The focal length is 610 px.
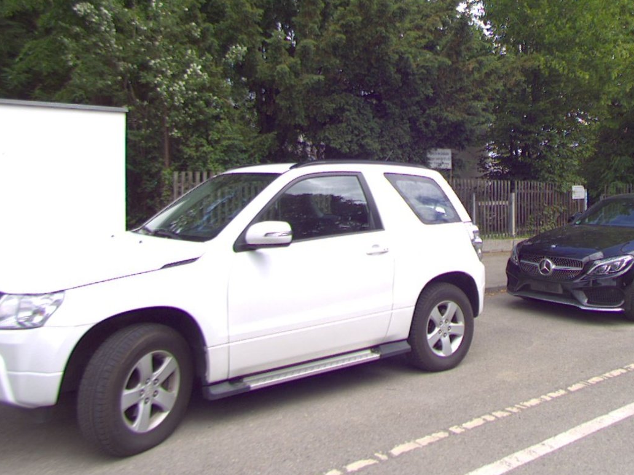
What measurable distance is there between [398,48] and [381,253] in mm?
5839

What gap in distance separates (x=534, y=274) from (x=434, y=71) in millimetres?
4286

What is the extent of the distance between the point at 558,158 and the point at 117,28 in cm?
918

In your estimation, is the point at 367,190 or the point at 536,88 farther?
the point at 536,88

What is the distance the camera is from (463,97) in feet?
36.3

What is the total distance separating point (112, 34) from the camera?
33.5ft

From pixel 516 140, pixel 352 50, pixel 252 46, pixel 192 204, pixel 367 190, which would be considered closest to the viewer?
pixel 367 190

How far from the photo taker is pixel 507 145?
14273 millimetres

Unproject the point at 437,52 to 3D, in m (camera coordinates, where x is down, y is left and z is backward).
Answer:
(-3.24, -2.18, -10.71)

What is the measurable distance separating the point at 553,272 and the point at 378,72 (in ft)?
15.4

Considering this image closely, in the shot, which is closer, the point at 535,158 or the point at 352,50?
the point at 352,50

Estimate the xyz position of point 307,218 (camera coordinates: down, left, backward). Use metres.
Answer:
(-0.19, 0.08, -6.08)

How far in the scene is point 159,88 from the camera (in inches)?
351

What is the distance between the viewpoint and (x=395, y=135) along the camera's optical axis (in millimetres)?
10649

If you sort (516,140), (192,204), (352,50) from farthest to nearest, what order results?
(516,140) > (352,50) > (192,204)

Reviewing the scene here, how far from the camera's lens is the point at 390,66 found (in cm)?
970

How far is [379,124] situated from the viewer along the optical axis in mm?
10411

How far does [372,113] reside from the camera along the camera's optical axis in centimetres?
1031

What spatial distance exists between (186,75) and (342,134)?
2.55 metres

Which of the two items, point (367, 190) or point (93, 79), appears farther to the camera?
point (93, 79)

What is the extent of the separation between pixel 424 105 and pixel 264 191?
305 inches

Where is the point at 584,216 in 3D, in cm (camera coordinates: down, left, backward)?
(-27, -373, -813)

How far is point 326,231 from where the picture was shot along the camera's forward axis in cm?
502
